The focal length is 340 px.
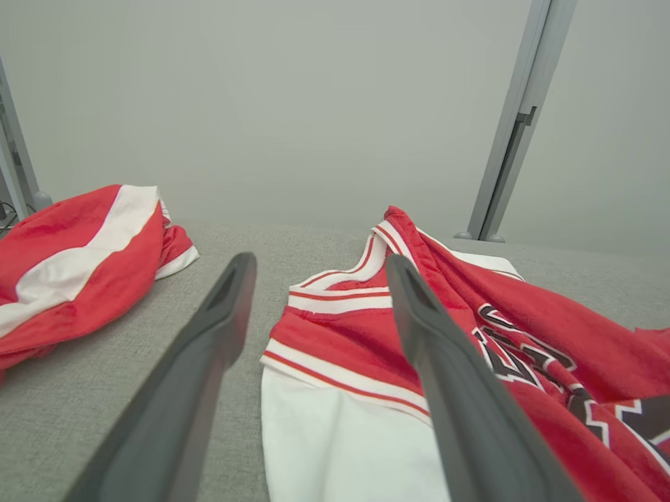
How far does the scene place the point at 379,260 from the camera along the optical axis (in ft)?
1.110

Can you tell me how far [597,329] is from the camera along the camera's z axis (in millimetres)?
225

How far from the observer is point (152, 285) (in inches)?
11.75

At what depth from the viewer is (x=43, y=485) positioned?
163 millimetres

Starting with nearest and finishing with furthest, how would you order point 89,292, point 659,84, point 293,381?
point 293,381 → point 89,292 → point 659,84

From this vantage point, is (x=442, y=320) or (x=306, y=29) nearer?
(x=442, y=320)

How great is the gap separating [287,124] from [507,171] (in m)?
0.435

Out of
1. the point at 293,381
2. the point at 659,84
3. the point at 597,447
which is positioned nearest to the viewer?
the point at 597,447

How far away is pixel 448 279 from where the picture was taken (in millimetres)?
298

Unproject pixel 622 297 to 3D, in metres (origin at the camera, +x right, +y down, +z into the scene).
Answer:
(0.280, 0.045, 0.329)

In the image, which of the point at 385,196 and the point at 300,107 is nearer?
the point at 300,107

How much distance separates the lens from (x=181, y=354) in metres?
0.070

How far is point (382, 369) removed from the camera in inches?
8.71

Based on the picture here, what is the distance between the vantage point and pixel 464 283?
0.289 metres

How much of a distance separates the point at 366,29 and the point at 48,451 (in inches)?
25.45

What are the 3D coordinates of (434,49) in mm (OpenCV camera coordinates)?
(169, -340, 566)

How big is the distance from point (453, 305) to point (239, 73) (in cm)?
56.2

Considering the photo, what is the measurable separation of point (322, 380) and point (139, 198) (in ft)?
0.857

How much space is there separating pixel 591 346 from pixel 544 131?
53.4 cm

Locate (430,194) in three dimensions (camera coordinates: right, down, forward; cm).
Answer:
(19.3, -11.4, 69.0)

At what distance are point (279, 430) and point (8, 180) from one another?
3.522ft

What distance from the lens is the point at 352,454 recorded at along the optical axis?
0.173 m

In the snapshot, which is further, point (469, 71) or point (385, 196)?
point (385, 196)
